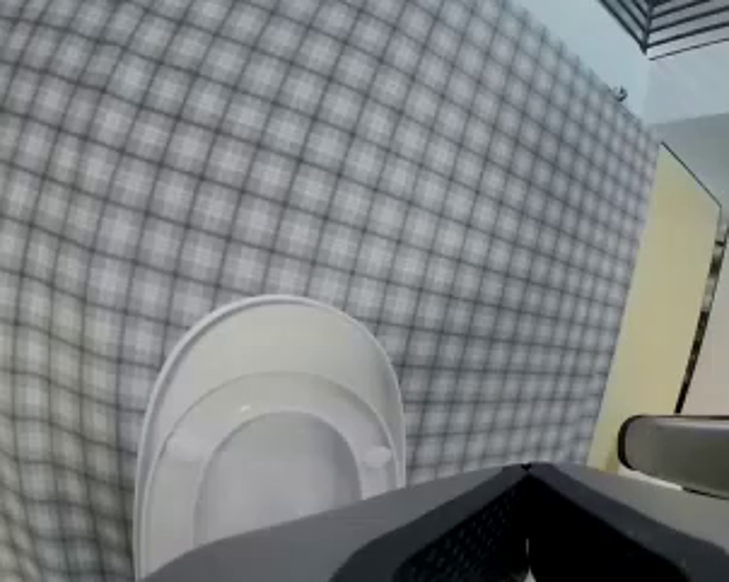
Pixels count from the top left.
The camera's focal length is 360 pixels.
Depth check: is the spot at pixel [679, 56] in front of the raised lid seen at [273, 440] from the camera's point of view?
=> no
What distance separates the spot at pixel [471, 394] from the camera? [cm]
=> I'd estimate 87.5 cm.
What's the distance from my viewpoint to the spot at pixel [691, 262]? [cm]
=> I'd say 115.9 cm.
